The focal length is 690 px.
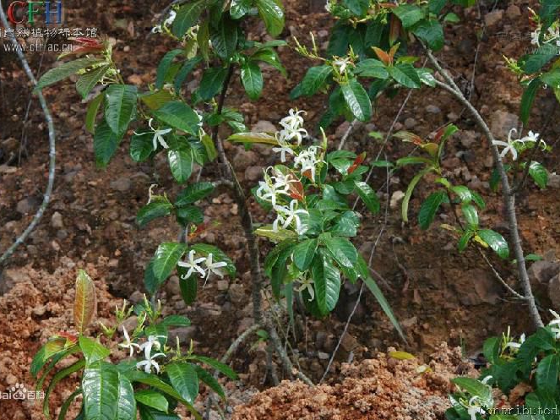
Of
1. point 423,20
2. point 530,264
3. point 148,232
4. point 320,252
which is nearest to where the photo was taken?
point 320,252

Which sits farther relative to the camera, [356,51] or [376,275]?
[376,275]

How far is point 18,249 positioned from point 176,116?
1605 millimetres

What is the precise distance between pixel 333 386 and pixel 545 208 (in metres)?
1.03

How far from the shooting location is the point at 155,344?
5.52 feet

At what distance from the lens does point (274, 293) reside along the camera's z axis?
177 centimetres

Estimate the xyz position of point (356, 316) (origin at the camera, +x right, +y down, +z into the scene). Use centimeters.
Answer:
(28, 38, 249)

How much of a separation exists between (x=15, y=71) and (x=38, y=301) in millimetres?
1649

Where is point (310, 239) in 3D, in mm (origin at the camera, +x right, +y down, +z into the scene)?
(71, 69, 1606)

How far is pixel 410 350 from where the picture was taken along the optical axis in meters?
2.35

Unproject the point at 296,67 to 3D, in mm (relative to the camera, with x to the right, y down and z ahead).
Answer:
(81, -686, 3319)

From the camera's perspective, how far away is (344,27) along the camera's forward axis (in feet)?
7.10

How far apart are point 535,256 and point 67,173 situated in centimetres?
211

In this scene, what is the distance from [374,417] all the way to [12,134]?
2525mm

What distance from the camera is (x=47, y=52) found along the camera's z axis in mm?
3852

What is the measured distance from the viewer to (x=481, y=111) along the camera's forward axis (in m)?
2.88

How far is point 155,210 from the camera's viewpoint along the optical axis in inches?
73.4

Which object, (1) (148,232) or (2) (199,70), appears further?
(2) (199,70)

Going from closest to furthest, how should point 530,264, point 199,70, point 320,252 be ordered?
point 320,252 < point 530,264 < point 199,70

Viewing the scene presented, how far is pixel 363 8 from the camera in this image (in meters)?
1.85

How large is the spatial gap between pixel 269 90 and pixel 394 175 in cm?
82

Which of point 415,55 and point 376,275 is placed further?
point 415,55

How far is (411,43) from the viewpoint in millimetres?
3183
